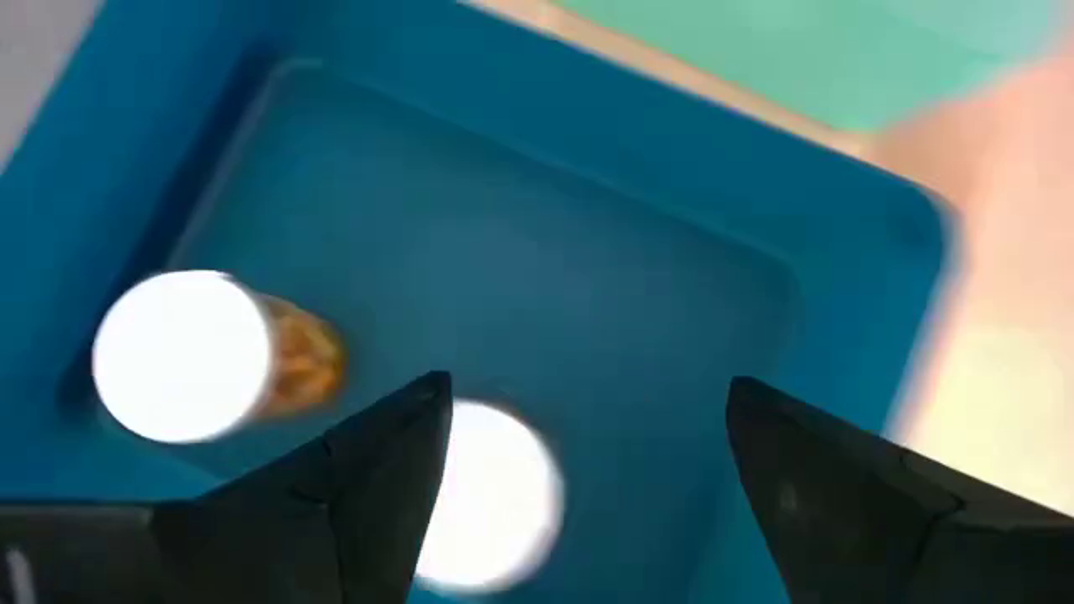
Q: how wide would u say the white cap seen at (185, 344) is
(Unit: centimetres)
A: 4.4 centimetres
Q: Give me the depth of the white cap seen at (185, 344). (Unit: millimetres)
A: 135 millimetres
